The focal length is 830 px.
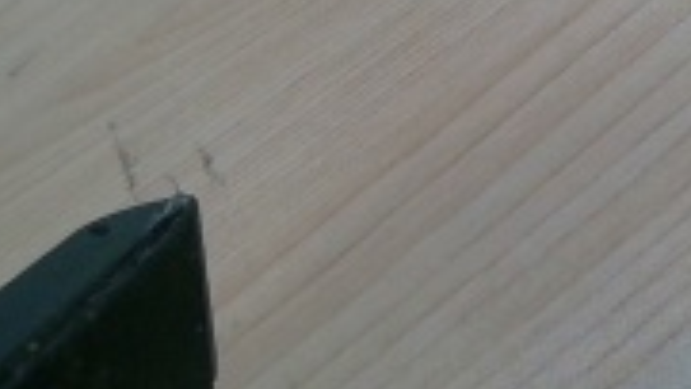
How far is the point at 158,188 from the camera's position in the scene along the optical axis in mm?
228

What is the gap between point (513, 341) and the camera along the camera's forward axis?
0.16m

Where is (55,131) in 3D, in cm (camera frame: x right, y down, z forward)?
(-8.3, -1.9, 26.2)

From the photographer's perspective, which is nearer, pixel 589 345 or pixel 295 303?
pixel 589 345

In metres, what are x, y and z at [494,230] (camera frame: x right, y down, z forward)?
(0.032, 0.008, 0.173)

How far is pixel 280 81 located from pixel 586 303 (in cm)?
10.9

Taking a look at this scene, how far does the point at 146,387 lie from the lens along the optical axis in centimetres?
8.6

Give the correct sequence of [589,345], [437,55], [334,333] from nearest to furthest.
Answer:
[589,345], [334,333], [437,55]

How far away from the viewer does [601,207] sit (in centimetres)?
16.3

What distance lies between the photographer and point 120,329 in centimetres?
8.1

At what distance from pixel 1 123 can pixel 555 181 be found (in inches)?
7.15

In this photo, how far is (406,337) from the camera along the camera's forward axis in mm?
170

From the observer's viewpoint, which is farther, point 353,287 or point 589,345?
point 353,287

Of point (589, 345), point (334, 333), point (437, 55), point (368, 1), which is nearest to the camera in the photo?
point (589, 345)

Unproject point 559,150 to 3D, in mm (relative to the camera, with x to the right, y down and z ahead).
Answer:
(46, -9, 175)

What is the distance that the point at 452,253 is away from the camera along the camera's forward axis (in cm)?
17.5

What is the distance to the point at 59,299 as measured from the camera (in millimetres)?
77

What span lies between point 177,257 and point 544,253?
9.2 centimetres

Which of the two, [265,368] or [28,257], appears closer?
[265,368]

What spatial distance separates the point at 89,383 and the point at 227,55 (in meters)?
0.18

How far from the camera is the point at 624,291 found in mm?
152

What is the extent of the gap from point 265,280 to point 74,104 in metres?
0.10
